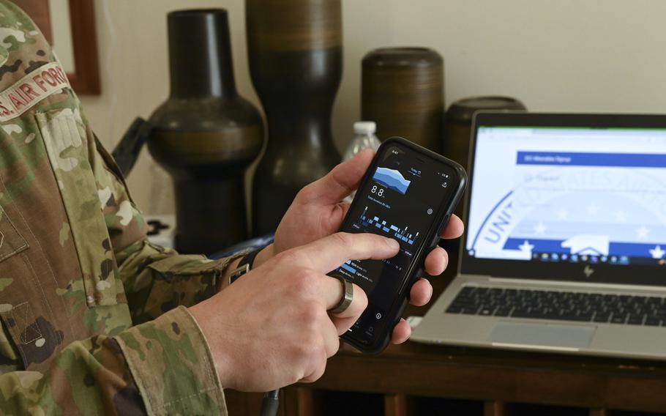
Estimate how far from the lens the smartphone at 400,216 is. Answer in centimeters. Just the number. 107.6
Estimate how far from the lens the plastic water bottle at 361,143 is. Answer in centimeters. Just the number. 158.1
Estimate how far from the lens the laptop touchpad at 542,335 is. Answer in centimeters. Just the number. 133.1
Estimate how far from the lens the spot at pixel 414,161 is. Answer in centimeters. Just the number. 110.2
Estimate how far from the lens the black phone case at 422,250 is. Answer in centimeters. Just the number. 105.8
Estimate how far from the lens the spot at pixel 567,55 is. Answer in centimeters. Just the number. 161.7
